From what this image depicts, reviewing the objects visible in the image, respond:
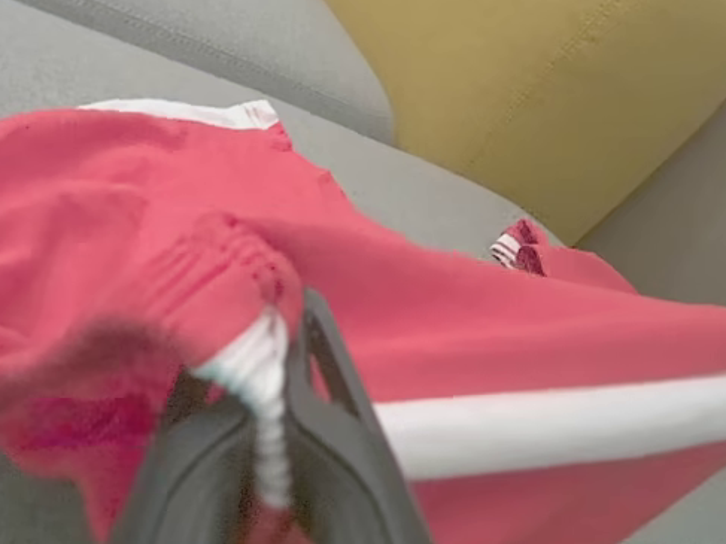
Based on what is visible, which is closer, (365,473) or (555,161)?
(365,473)

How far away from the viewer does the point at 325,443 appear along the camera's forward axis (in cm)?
7.4

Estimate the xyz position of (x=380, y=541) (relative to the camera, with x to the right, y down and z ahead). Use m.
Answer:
(0.001, 0.024, 0.066)

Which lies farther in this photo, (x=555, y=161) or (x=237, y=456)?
(x=555, y=161)

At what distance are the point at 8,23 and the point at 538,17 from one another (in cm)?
58.0

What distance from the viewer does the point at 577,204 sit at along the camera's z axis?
3.142ft

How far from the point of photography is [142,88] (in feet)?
1.279

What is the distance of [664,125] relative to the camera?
90.6 cm

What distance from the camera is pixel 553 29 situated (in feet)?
2.571

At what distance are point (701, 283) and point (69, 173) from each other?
2.894ft

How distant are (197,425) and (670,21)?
2.727 feet

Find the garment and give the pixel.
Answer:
(84, 263)

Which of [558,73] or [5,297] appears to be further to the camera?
[558,73]

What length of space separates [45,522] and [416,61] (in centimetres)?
79.1

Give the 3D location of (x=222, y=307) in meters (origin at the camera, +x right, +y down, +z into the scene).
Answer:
(-0.017, 0.004, 0.087)

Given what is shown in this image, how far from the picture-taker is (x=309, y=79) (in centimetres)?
72.5

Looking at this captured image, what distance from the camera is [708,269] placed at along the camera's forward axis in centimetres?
93.0

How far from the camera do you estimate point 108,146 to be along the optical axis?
0.201 meters
